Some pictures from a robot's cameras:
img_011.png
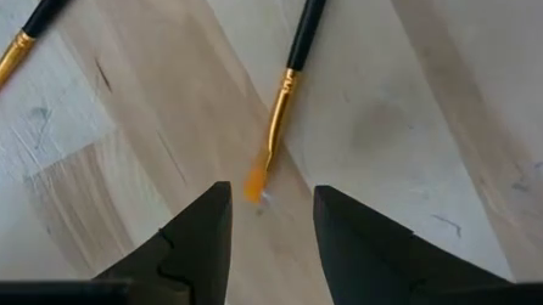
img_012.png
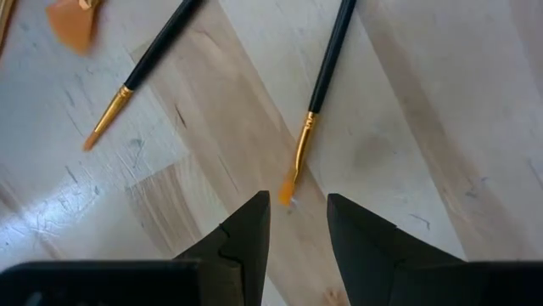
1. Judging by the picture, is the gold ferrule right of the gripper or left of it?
left
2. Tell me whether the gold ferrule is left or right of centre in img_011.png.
left
